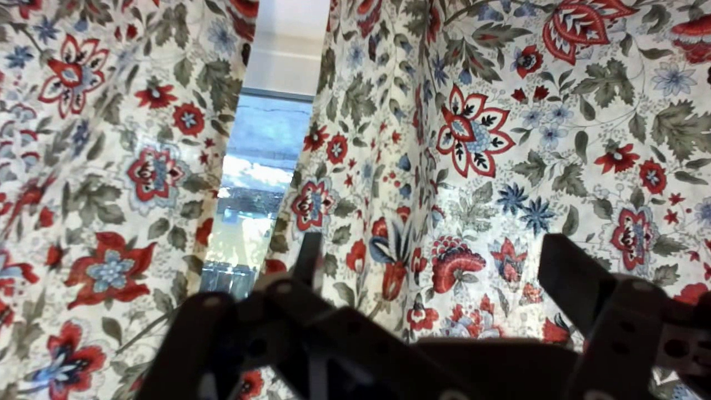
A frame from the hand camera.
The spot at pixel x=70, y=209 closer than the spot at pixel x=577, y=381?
No.
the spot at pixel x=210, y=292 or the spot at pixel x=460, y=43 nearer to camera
The spot at pixel x=210, y=292, I think.
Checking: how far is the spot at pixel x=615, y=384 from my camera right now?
Approximately 72 mm.
